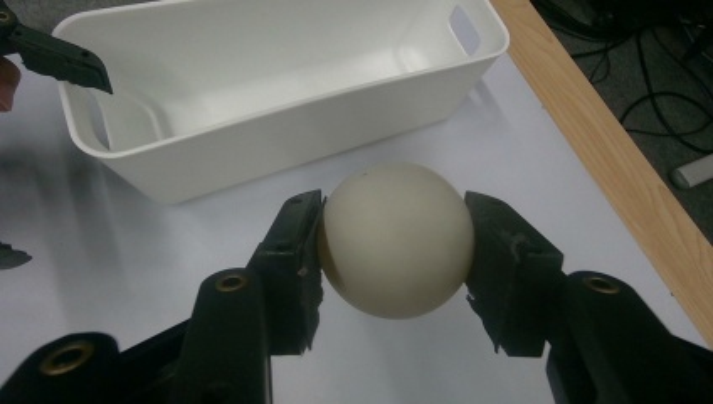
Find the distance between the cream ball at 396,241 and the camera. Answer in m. 0.083
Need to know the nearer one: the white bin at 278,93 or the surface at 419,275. surface at 419,275
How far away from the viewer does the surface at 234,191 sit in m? 0.285
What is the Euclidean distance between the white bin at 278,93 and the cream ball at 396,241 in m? 0.270
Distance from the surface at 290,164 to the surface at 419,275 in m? 0.214
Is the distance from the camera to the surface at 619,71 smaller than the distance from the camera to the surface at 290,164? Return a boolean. false
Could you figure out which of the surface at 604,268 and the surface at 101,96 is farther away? surface at 604,268
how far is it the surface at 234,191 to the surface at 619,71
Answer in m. 1.526
